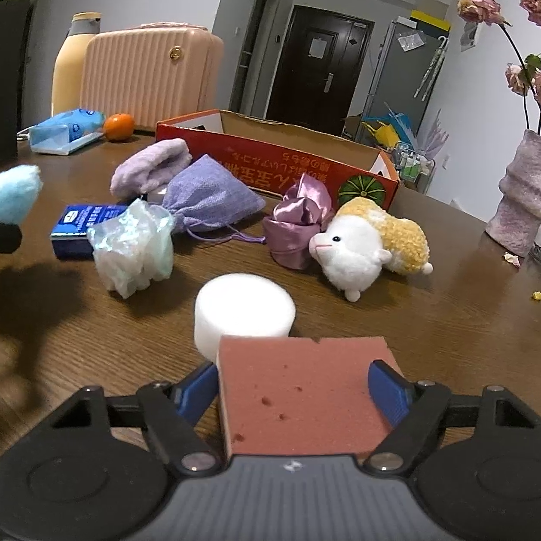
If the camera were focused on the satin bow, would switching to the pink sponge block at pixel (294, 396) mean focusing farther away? no
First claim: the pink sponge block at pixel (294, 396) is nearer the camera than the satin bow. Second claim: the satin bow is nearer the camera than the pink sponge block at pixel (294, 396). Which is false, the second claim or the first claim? the second claim
